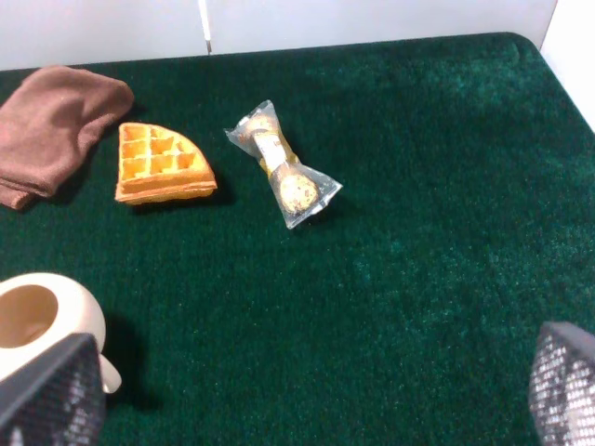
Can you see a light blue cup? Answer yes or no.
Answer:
No
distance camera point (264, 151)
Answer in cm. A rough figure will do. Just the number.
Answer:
50
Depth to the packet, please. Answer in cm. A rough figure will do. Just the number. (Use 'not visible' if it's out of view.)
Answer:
49
